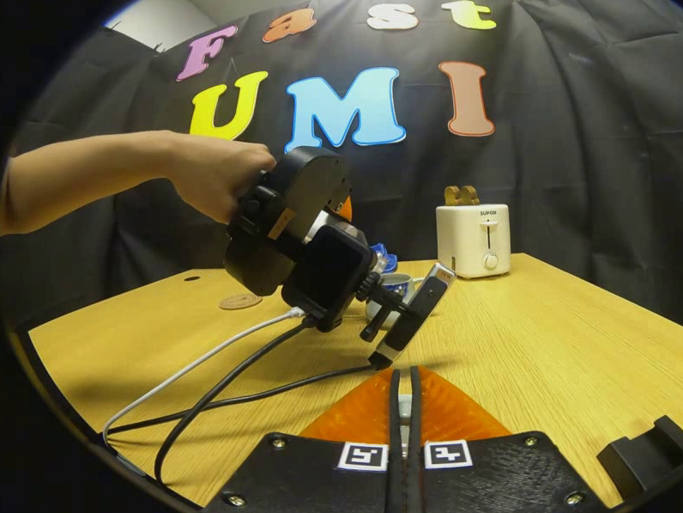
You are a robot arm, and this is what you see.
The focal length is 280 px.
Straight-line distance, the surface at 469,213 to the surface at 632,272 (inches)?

Roughly 18.7 in

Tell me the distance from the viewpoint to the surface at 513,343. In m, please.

Roughly 0.248 m

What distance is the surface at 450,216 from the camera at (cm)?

Roughly 52.6 cm

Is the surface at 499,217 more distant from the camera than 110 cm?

No

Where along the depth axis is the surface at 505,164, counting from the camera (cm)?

Roughly 64.2 cm

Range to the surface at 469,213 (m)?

Roughly 0.475 m

